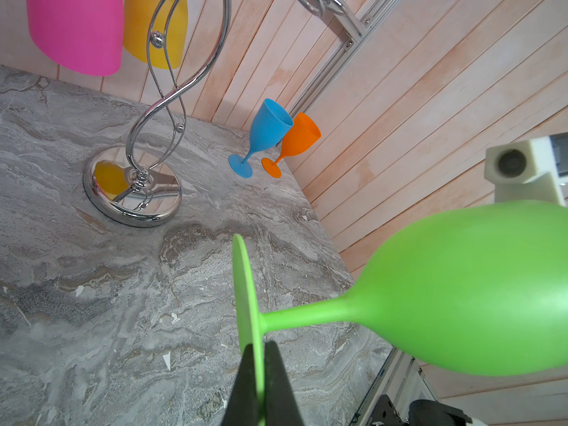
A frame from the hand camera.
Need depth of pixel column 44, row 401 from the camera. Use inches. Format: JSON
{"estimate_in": 7.7}
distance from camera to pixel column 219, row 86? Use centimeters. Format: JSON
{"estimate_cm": 62.3}
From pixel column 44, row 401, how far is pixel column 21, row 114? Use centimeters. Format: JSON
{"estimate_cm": 36.5}
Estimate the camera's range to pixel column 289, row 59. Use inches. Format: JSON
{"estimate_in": 27.0}
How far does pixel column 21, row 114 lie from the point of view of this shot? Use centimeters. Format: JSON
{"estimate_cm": 32.0}
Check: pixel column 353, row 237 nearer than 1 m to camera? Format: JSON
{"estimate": true}
